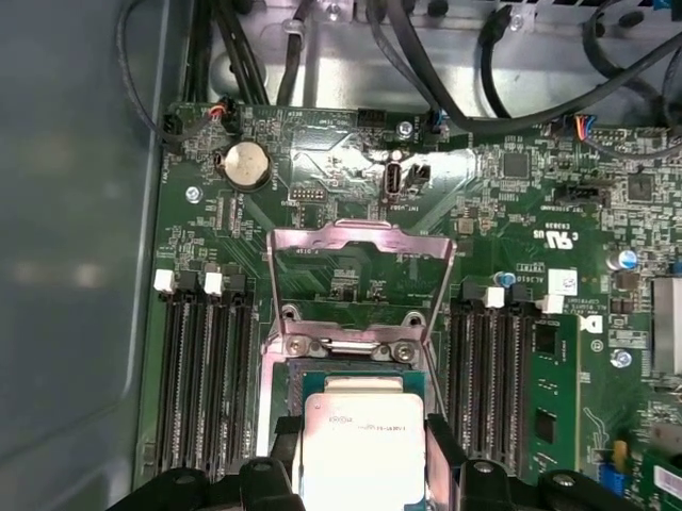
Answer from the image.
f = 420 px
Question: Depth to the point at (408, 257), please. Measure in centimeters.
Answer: 19.1 centimetres

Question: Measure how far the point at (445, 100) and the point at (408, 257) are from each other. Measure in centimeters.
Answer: 6.7 centimetres

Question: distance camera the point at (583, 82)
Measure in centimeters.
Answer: 21.1 centimetres

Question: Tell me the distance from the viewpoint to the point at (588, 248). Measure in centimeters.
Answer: 19.1 centimetres

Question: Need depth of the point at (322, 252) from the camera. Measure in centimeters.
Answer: 19.0 centimetres

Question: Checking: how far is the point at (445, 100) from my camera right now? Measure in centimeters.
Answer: 16.4 centimetres

